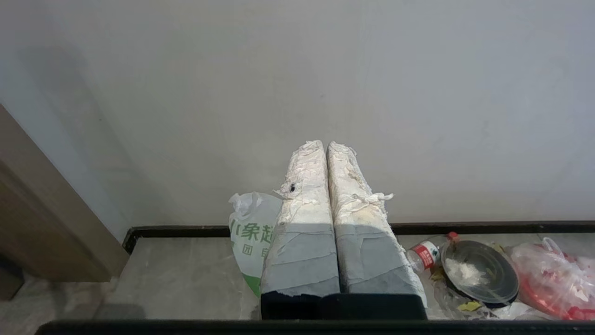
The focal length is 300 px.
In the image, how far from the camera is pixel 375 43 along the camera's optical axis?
53.2 centimetres

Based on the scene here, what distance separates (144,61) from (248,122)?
22.6 centimetres

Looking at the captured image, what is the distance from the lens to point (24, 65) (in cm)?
57.5

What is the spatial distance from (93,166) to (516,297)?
42.31 inches

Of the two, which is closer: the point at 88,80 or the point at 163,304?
the point at 88,80

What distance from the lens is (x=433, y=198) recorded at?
2.661 feet

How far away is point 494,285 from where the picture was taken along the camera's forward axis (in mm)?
706

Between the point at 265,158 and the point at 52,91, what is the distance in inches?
18.17

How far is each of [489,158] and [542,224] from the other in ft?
1.196

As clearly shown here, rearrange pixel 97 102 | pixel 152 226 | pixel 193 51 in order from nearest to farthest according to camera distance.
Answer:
pixel 193 51 < pixel 97 102 < pixel 152 226

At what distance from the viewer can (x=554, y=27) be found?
0.507m

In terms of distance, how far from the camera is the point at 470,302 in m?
0.680

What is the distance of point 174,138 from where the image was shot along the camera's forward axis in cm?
68.8

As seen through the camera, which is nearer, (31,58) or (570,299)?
(31,58)

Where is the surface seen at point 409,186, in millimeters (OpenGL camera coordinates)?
(290, -44, -778)

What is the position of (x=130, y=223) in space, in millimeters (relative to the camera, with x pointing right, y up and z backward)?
(-514, -165, -920)

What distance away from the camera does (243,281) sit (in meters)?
0.827
